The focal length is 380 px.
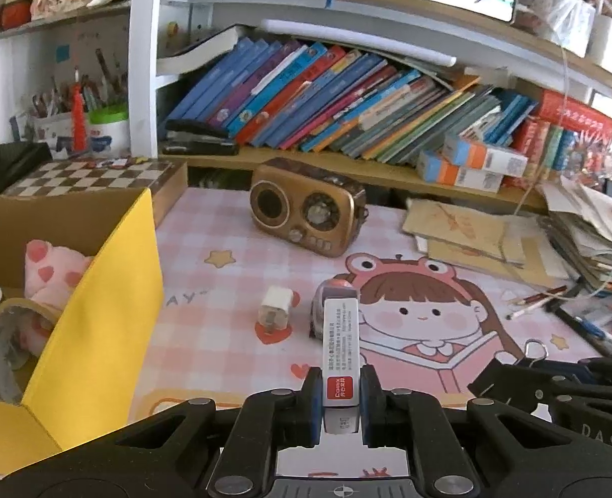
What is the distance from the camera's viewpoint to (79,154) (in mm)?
642

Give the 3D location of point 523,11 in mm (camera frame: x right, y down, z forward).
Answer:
(309, -370, 411)

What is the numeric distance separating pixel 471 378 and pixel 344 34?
49.4 cm

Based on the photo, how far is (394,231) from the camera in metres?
0.52

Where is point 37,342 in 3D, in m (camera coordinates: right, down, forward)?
(-0.219, 0.067, 0.239)

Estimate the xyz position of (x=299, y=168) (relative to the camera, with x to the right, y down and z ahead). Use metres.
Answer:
(-0.009, -0.093, 0.430)

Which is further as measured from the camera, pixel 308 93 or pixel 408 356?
pixel 308 93

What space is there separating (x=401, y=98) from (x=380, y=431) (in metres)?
0.60

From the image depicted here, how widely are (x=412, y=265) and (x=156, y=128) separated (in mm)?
439

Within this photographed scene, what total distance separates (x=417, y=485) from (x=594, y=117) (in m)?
0.82

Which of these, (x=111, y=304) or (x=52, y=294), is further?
(x=52, y=294)

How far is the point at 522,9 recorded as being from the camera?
41.0 cm

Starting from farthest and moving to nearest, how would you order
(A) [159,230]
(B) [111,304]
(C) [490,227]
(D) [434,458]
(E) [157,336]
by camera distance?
(C) [490,227]
(A) [159,230]
(E) [157,336]
(B) [111,304]
(D) [434,458]

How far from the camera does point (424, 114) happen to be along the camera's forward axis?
58.1 cm

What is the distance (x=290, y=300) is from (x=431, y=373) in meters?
0.14

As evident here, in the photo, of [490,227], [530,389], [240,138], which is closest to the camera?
[530,389]

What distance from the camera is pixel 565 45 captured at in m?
0.41

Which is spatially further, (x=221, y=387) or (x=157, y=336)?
(x=157, y=336)

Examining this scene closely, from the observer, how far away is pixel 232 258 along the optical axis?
0.42 meters

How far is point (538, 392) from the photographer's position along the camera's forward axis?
167 mm

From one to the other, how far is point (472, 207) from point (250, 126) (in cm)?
40.6

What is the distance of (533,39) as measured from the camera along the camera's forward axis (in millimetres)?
426

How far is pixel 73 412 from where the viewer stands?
16.1 centimetres
